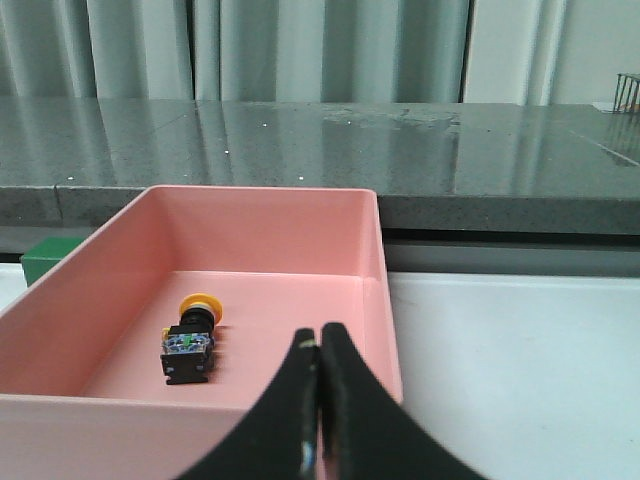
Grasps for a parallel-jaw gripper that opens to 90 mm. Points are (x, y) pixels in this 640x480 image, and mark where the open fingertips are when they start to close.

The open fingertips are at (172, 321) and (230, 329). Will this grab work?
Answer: Yes

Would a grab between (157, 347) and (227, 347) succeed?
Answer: Yes

